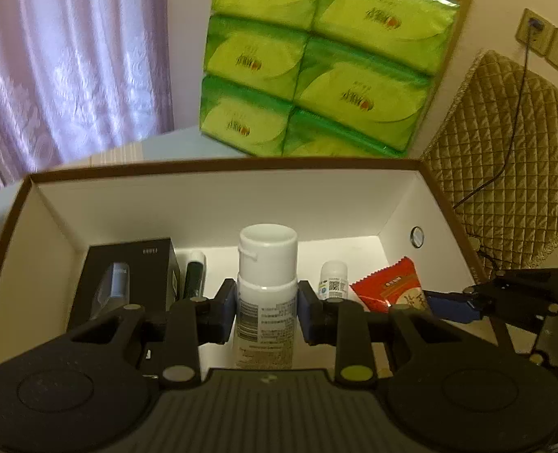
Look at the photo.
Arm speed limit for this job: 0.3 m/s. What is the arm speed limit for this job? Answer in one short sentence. The arm speed limit is 0.3 m/s.
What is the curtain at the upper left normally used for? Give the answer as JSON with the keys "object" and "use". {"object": "curtain", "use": "covering a window to block light or give privacy"}
How far is the white-capped bottle at column 267, row 278 from where the picture was taken? A rough figure will do. 122 millimetres
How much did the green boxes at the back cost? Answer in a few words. Can't tell from the photo.
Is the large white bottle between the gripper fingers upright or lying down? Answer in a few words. It is upright.
